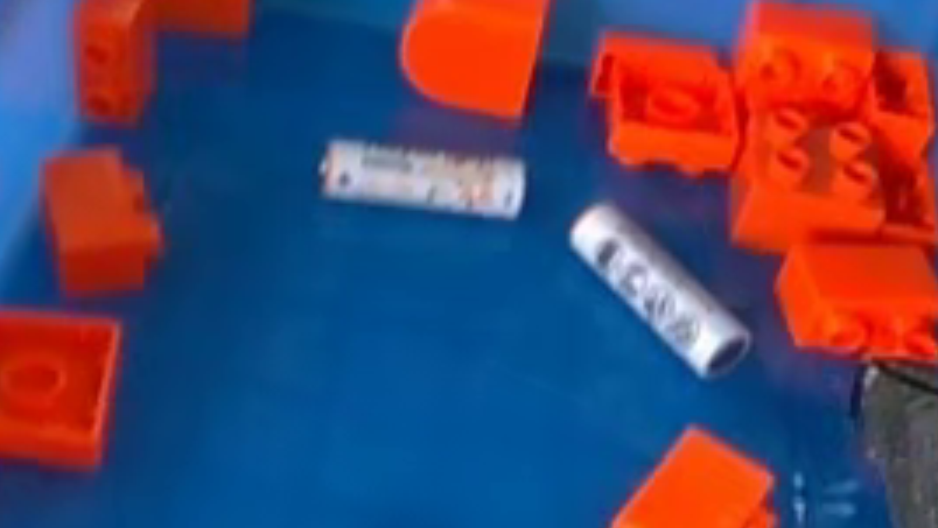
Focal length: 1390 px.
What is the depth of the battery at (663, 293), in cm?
29.4
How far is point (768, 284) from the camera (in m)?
0.30
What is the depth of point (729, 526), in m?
0.24
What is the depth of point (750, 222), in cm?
30.9
